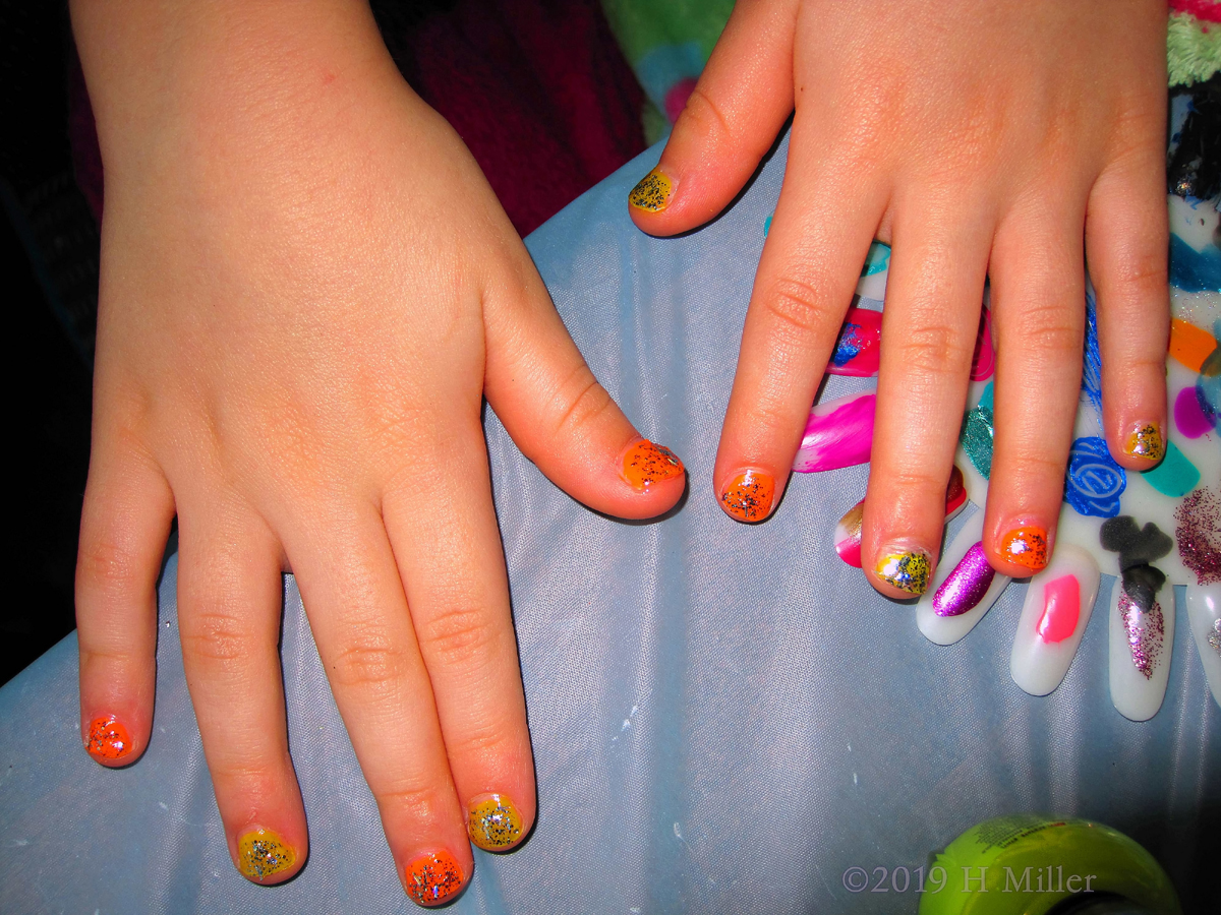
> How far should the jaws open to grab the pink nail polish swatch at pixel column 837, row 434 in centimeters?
1.2 centimeters.
